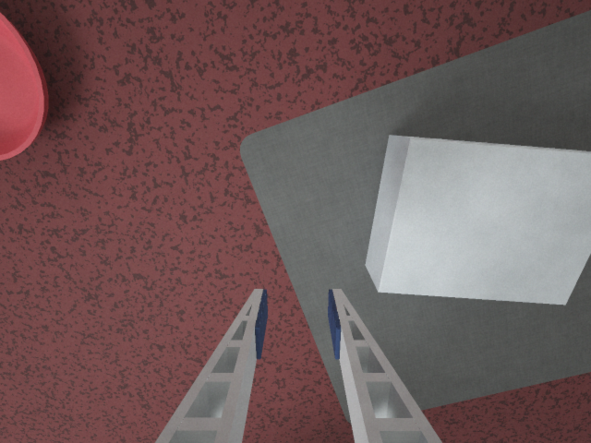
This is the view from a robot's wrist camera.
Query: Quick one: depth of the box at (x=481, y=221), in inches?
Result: 6.8 in
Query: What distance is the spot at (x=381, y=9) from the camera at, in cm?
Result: 17.0 cm
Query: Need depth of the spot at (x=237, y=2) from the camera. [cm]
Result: 16.9 cm
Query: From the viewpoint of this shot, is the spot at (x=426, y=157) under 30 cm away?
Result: yes
